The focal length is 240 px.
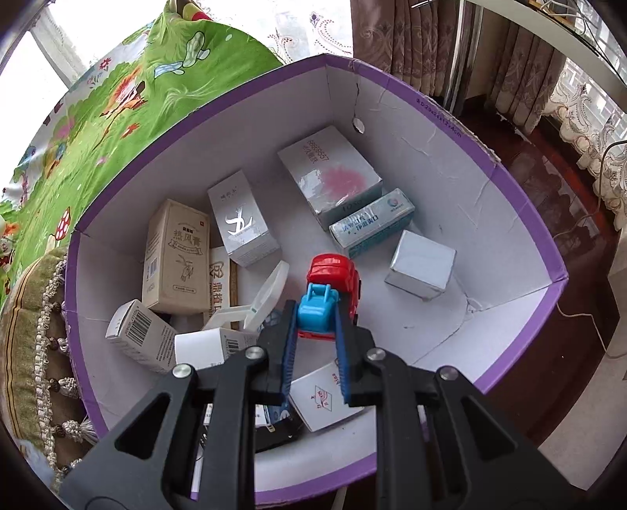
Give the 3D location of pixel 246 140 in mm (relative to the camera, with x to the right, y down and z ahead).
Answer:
(-66, -97, 206)

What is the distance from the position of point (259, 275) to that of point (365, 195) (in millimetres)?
117

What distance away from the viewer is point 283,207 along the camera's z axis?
241mm

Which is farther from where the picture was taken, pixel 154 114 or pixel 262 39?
pixel 262 39

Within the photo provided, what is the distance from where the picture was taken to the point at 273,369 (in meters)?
0.07

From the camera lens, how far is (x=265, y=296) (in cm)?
15.8

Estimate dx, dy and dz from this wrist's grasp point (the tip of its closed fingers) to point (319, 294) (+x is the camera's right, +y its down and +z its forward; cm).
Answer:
(0.0, -0.9, 0.0)

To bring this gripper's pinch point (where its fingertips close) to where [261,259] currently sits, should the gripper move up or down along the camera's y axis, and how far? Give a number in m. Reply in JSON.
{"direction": "up", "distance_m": 0.022}

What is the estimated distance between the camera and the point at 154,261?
17.3 cm

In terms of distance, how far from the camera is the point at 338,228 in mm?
189

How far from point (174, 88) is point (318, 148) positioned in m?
0.17

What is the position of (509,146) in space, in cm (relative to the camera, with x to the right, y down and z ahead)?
(99.4, -50.3, 87.4)

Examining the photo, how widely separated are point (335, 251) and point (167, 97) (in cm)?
23.5

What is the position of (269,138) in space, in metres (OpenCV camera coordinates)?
(-0.047, -0.103, 0.218)

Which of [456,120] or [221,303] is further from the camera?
[221,303]

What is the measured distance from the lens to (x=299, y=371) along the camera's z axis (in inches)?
7.12

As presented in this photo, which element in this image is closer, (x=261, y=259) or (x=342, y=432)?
(x=342, y=432)

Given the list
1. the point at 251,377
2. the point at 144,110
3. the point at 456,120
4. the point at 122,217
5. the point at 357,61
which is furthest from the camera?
the point at 144,110

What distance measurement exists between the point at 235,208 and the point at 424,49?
3.089 feet

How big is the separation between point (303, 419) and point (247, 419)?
0.11m

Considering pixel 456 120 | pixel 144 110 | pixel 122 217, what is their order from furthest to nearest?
pixel 144 110
pixel 122 217
pixel 456 120

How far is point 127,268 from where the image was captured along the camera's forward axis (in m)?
0.21

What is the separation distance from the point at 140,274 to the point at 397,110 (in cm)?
31.4

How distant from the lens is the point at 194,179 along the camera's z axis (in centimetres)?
20.7

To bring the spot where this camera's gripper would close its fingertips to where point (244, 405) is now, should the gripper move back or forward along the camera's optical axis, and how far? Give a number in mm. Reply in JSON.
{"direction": "back", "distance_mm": 75}

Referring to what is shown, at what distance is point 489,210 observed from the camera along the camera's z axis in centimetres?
11.8

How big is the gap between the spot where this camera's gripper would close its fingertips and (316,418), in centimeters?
8.0
